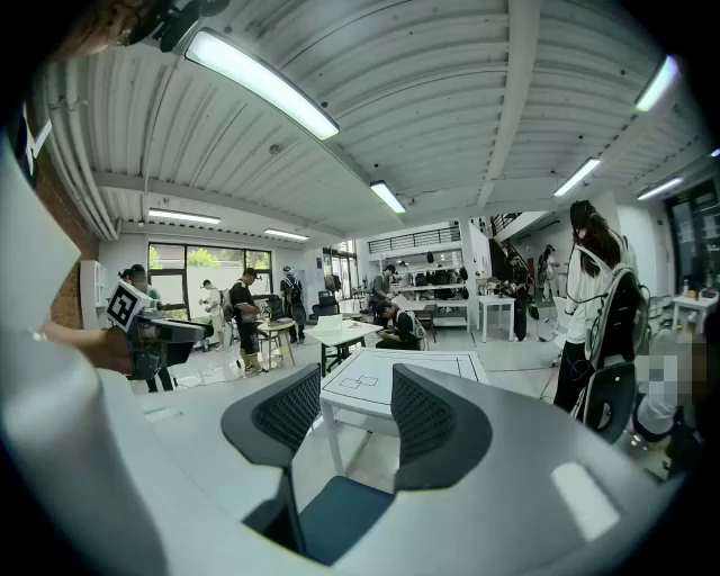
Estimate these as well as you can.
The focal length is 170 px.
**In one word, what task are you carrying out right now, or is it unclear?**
Unclear

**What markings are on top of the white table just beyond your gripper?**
It has thin black outlines of rectangular shapes on it.

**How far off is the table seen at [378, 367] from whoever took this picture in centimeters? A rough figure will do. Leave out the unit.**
91

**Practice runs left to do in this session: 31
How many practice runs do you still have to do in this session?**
31 practice runs

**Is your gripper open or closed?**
It is open

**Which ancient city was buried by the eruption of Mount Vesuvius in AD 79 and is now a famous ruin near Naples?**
Pompeii

